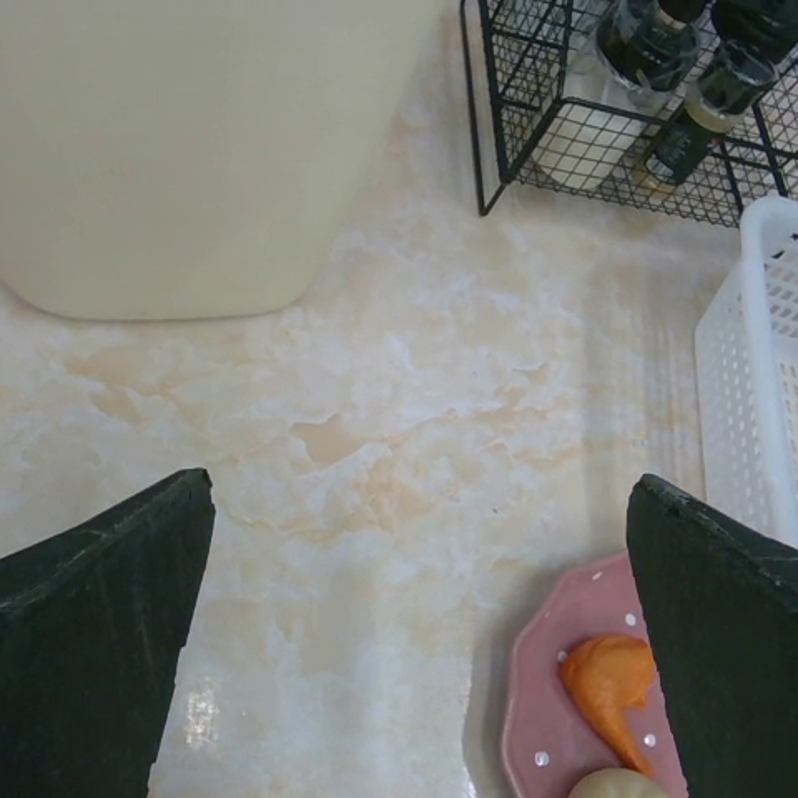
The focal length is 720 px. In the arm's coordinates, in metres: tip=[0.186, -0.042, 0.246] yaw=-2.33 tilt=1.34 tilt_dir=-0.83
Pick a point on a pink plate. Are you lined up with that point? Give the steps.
Pink plate: pixel (554, 748)
Spot straight below the gripper: (265, 644)
Offset right in the image ≈ 0.151 m
Offset up in the image ≈ -0.047 m
Image right, in the arm's axes = (cos(yaw), sin(yaw)) = (cos(-2.33), sin(-2.33)) = (-0.688, -0.725)
Image up, in the arm's axes = (-sin(yaw), cos(yaw)) = (0.725, -0.688)
Move = offset right * image right + offset up * image up = 0.151 * (-0.688, -0.725) + (-0.047) * (0.725, -0.688) = (-0.138, -0.077) m
New position = tip + move = (0.186, -0.042) + (-0.138, -0.077) = (0.048, -0.119) m
Length of the move = sqrt((-0.138)^2 + (-0.077)^2) = 0.158 m
Lined up (within 0.02 m)? 0.158 >= 0.02, so no
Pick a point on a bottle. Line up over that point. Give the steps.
Bottle: pixel (750, 57)
Spot straight below the gripper: (265, 644)
Offset right in the image ≈ 0.249 m
Offset up in the image ≈ 0.339 m
Image right, in the arm's axes = (cos(yaw), sin(yaw)) = (cos(-2.33), sin(-2.33)) = (-0.688, -0.725)
Image up, in the arm's axes = (-sin(yaw), cos(yaw)) = (0.725, -0.688)
Move = offset right * image right + offset up * image up = 0.249 * (-0.688, -0.725) + 0.339 * (0.725, -0.688) = (0.074, -0.414) m
New position = tip + move = (0.186, -0.042) + (0.074, -0.414) = (0.260, -0.456) m
Length of the move = sqrt(0.074^2 + (-0.414)^2) = 0.421 m
Lined up before the move (within 0.02 m)? 0.421 >= 0.02, so no
